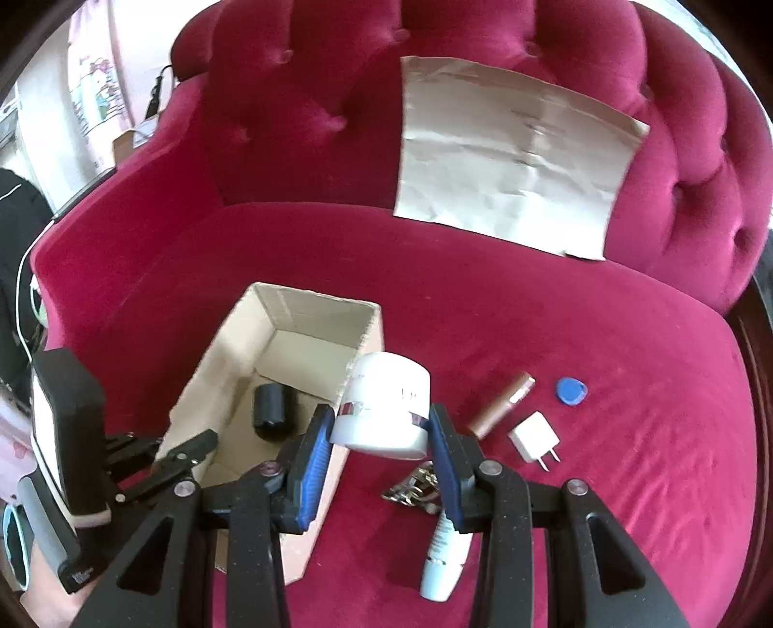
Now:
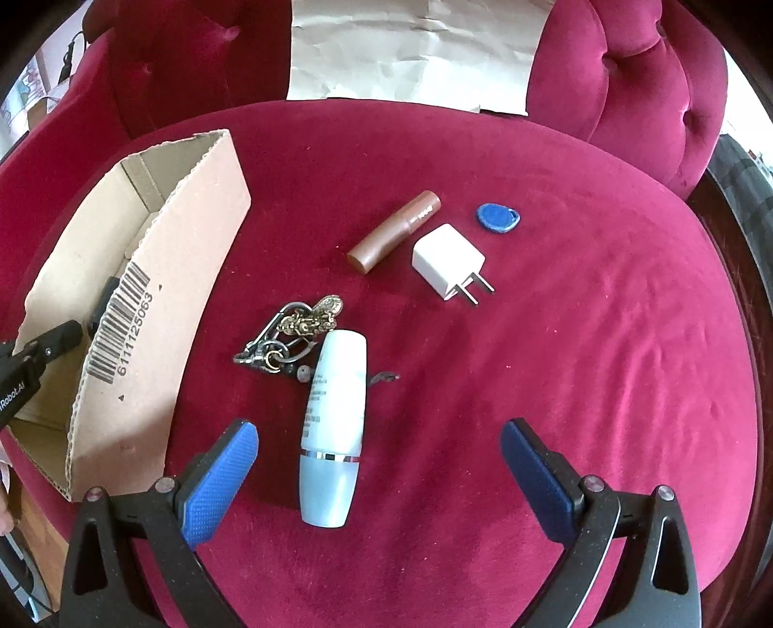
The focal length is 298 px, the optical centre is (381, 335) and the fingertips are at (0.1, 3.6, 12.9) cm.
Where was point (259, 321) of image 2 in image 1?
[398, 466]
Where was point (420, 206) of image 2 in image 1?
[519, 388]
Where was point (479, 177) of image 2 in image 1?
[561, 345]
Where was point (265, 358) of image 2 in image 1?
[406, 497]
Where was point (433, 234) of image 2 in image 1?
[527, 421]
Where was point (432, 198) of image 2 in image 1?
[528, 380]
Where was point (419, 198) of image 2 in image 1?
[519, 381]
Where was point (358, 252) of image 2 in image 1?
[474, 426]
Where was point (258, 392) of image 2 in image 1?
[397, 515]
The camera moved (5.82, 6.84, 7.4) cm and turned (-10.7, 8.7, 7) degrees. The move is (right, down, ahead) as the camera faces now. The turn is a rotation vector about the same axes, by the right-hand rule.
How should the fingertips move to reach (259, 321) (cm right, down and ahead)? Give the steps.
Match in image 1: (398, 466)
Lens distortion: too large to triangulate
Depth by eye ≈ 15.9 cm
Right of the camera ≈ -6.9 cm
Down from the camera ≈ -0.8 cm
From the fingertips = (right, down, depth) - fingertips = (-6.9, -0.8, 15.9) - (0.1, 3.6, 12.9) = (-7.0, -4.4, 3.0) cm
Would the fingertips close on that exact spot? no
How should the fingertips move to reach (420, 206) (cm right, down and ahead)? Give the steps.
Match in image 1: (519, 388)
Lens distortion: too large to triangulate
Depth by eye ≈ 17.5 cm
Right of the camera ≈ 2.4 cm
Down from the camera ≈ -8.1 cm
From the fingertips = (right, down, depth) - fingertips = (2.4, -8.1, 17.5) - (0.1, 3.6, 12.9) = (2.3, -11.7, 4.6) cm
Would the fingertips close on that exact spot? no
